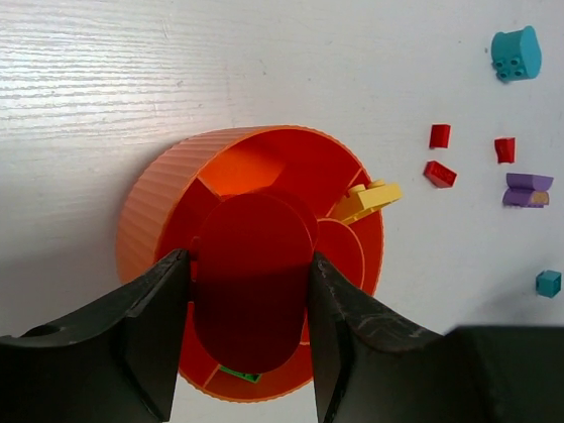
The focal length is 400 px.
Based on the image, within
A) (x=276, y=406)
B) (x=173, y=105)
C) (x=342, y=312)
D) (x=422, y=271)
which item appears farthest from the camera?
(x=422, y=271)

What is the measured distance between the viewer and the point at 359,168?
228 mm

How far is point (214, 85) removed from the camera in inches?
10.69

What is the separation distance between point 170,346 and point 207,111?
0.19m

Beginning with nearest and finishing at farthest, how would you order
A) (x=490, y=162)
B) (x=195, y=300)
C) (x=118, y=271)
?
(x=195, y=300), (x=118, y=271), (x=490, y=162)

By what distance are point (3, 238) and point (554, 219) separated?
0.74 meters

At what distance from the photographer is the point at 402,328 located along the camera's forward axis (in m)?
0.08

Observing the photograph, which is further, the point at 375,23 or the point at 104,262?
the point at 375,23

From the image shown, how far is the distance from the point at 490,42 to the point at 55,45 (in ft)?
1.51

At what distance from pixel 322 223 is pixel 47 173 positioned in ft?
0.52

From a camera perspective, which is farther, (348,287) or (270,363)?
(270,363)

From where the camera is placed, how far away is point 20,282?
0.22 m

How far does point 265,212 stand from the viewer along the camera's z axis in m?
0.13

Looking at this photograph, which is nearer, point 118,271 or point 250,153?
point 118,271

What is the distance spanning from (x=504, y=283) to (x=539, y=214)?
12.7 cm

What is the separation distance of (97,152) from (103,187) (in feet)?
0.07

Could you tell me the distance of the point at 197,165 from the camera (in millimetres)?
176

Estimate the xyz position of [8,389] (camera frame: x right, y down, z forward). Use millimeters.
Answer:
(-34, 22, 47)

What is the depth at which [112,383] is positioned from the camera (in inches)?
2.78

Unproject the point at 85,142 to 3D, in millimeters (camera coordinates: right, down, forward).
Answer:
(-116, -41, 227)

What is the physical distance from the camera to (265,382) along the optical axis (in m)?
0.22

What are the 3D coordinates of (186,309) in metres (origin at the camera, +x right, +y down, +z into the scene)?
(-0.033, 0.034, 0.136)

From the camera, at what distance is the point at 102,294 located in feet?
0.80
